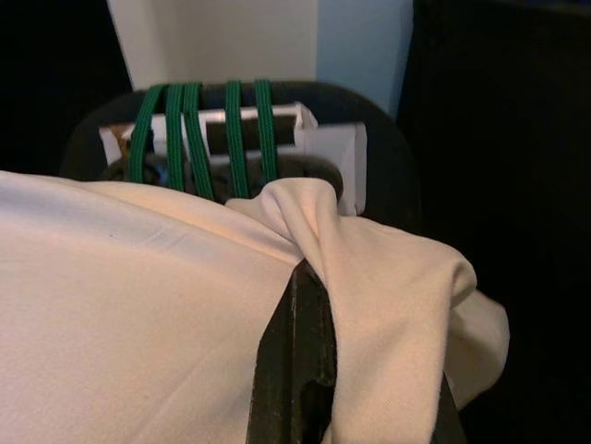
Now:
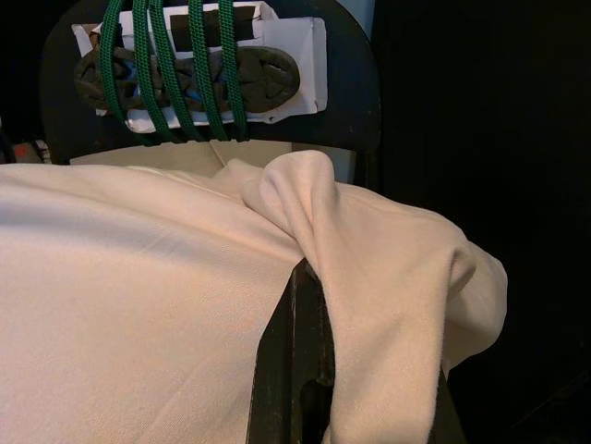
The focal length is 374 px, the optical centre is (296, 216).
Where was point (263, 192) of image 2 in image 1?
moved
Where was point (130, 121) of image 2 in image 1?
hidden
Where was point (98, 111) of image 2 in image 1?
hidden
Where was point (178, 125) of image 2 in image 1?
hidden
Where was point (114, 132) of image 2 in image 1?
hidden
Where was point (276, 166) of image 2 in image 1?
moved
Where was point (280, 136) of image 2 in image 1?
hidden
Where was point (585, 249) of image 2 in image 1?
out of view
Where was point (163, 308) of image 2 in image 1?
moved
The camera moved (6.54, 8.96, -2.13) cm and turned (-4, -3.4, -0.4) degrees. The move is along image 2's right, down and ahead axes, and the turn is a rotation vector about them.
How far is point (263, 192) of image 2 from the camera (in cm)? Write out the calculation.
Same point in image 1: it moved, so can't triangulate
Depth ≈ 12.1 cm
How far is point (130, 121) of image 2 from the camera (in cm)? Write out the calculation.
Same point in image 1: hidden, so can't triangulate
Depth ≈ 42.0 cm
